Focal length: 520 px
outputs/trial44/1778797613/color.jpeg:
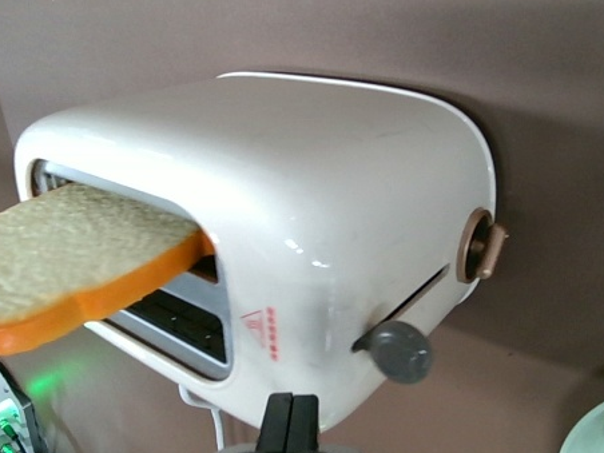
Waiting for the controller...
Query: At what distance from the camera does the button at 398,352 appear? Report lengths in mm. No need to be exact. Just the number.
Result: 177
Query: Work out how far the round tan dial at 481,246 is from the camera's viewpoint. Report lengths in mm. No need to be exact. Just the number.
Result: 253
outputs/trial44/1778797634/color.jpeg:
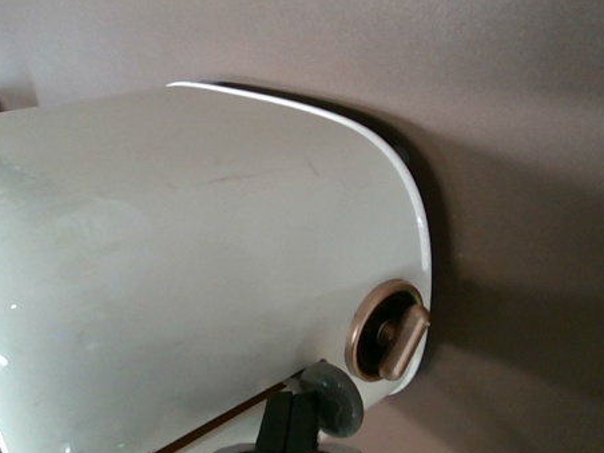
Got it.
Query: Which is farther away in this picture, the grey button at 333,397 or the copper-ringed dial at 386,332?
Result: copper-ringed dial
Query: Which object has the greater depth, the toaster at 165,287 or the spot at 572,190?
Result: spot at 572,190
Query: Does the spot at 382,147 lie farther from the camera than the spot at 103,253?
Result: yes
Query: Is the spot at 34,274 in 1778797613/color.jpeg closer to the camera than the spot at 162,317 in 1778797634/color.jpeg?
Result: no
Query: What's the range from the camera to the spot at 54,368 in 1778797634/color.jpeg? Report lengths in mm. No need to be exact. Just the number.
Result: 122
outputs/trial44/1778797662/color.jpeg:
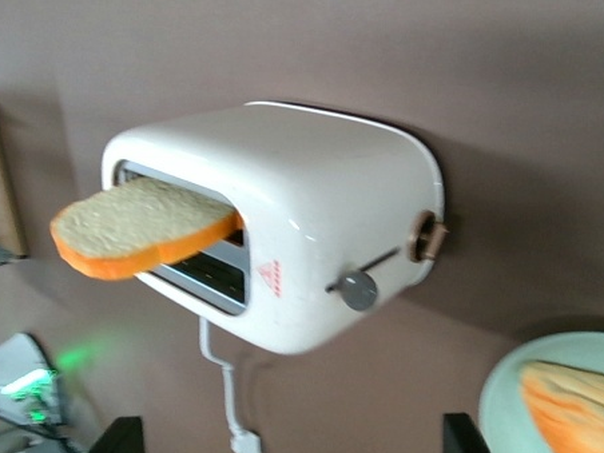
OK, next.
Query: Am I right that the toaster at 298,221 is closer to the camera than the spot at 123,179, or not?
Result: yes
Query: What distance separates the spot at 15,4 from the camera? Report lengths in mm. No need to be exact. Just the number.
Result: 765
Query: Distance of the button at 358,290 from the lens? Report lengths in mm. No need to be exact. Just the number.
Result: 287
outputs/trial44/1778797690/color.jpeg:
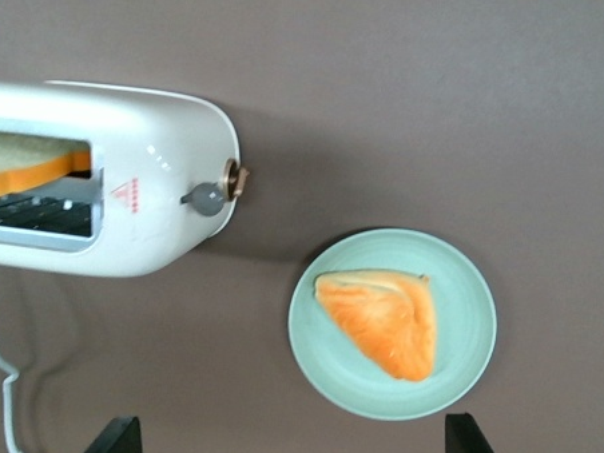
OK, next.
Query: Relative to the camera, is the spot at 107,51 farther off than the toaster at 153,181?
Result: yes
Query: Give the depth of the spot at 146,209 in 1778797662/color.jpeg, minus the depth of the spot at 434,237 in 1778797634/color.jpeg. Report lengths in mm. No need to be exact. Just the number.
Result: 137
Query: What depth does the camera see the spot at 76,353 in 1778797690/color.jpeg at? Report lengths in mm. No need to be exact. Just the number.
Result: 576
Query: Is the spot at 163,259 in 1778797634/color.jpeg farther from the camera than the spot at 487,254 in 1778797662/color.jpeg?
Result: no
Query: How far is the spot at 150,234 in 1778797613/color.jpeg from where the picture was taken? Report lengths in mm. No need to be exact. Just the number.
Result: 225
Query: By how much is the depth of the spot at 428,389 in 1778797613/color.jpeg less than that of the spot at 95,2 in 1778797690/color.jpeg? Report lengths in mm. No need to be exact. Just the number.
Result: 124
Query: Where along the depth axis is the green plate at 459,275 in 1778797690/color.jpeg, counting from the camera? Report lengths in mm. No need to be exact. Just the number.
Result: 483
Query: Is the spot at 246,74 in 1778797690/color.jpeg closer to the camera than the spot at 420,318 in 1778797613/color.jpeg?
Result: no
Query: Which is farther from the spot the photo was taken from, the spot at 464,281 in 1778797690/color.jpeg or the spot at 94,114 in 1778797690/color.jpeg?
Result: spot at 464,281 in 1778797690/color.jpeg
